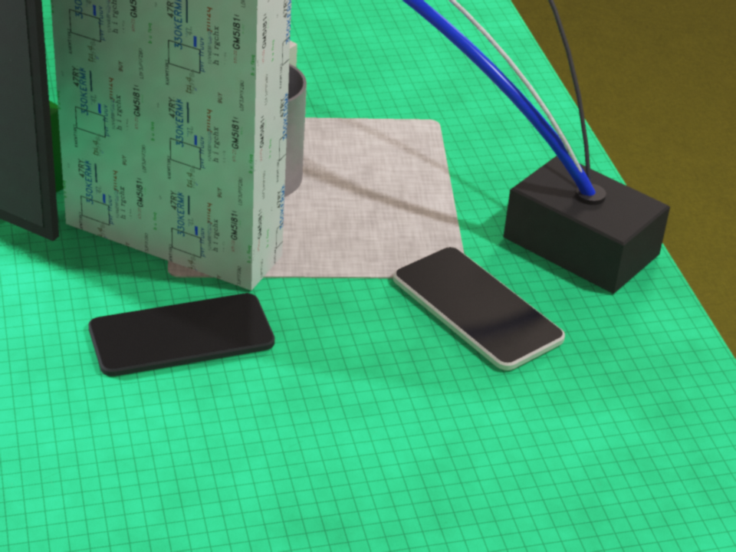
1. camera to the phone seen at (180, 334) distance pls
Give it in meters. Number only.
1.35
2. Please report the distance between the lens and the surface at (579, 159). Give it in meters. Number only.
1.61
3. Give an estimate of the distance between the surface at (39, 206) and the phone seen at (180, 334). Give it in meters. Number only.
0.16
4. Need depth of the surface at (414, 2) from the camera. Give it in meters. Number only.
1.42
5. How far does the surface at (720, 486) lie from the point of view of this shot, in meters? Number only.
1.26
